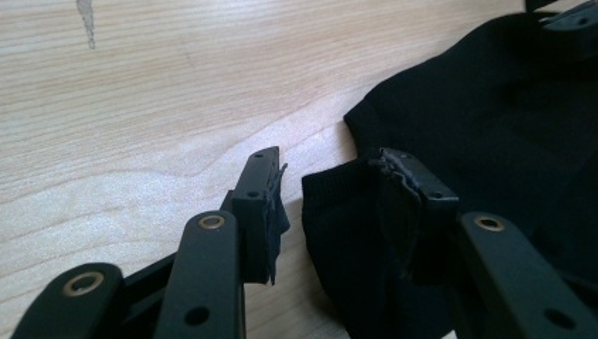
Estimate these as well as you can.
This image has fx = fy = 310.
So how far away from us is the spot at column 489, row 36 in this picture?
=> about 14.4cm
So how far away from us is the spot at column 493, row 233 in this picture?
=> about 6.2cm
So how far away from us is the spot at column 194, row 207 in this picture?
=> about 11.4cm
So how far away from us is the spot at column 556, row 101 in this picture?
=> about 13.8cm
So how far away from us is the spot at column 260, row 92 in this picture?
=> about 13.4cm
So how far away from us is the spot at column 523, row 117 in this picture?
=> about 13.6cm
